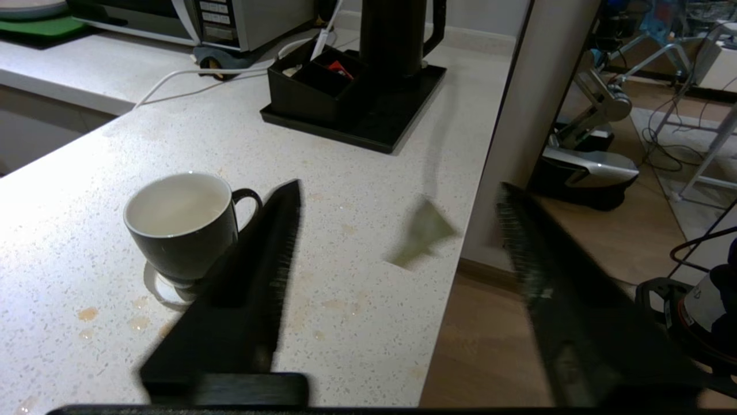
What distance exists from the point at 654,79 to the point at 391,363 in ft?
11.81

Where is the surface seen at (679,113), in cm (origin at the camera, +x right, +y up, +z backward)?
(226.8, 70.6, -271.1)

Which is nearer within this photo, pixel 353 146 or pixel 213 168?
pixel 213 168

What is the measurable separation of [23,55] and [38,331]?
2.500 ft

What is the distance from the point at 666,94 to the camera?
2.93 meters

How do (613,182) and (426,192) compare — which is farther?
(613,182)

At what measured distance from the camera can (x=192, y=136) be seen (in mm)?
592

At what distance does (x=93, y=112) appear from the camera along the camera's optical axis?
0.75 m

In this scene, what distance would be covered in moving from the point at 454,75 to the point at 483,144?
0.28 m

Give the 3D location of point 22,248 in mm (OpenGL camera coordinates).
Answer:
(-392, -44, -407)

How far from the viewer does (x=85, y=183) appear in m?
0.50

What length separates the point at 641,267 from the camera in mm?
1587

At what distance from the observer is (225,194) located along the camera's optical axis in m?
0.35

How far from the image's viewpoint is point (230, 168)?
0.53 meters

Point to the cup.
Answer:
(178, 225)

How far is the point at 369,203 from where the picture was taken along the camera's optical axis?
1.605ft

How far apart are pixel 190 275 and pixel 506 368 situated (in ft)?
3.85

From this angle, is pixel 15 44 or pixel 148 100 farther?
pixel 15 44
